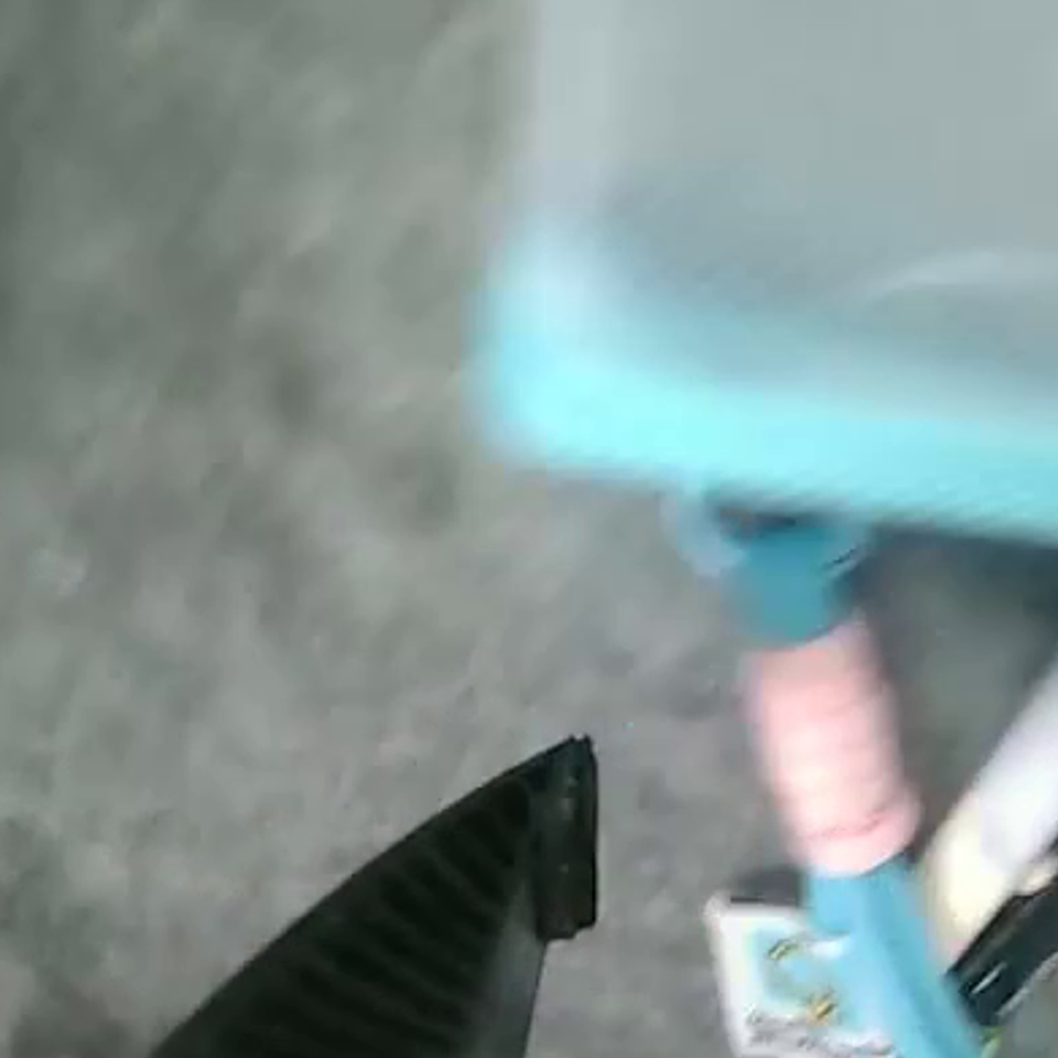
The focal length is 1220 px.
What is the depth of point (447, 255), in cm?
12.9
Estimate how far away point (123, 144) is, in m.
0.12
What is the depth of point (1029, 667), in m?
0.15
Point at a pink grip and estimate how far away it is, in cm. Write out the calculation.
Location: (818, 694)
Endpoints: (764, 771), (894, 737)
Apparent span = √((894 - 764)² + (771 - 737)²) = 134 px
Real span ≈ 1.7 cm
Distance = focal length · real span / apparent span = 1220 · 1.7 / 134 = 15.5 cm
